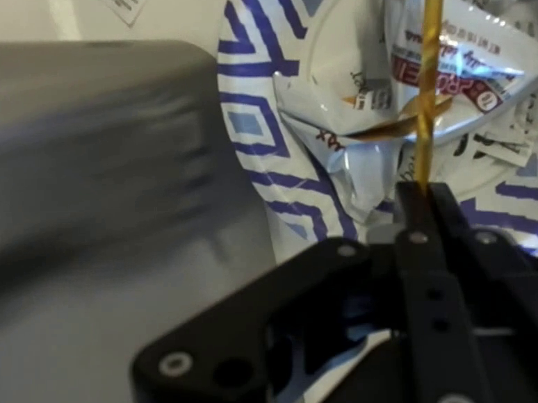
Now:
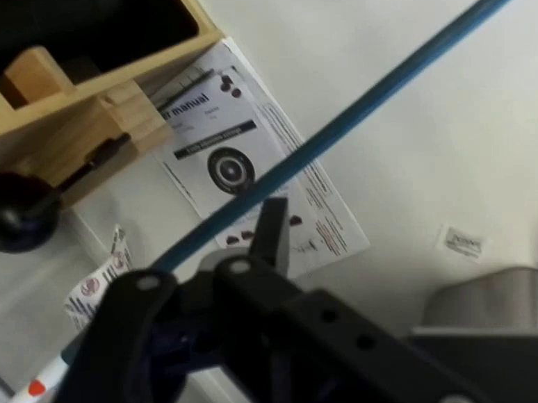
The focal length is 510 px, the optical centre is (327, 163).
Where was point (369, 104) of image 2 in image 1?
out of view
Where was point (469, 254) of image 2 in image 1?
[121, 3]
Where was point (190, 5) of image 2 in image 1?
out of view
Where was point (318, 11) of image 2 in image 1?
out of view
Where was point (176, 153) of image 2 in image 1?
out of view
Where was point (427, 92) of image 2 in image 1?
out of view
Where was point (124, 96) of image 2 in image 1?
out of view
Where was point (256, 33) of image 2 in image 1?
out of view
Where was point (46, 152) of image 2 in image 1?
out of view
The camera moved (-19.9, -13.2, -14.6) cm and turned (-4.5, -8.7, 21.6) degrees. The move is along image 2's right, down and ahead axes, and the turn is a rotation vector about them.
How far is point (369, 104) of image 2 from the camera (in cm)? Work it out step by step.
Match in image 1: out of view, so can't triangulate
Estimated depth: about 20.2 cm
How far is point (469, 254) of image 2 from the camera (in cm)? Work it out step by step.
Match in image 1: (121, 3)
Lens distortion: small
With the camera's turn undone = (121, 3) rotated by (4.5, 8.7, -21.6) degrees = (152, 40)
Shift in x = 152 - 469 = -317 px
Pixels from centre = 152 - 327 = -175 px
Depth = (focal length * move right - pixels from centre * move ahead) / shift = (510 * (-19.9) - (-175) * (-14.6)) / (-317) = (-10149 - 2555) / (-317) = -12704 / (-317) = 40.1 cm
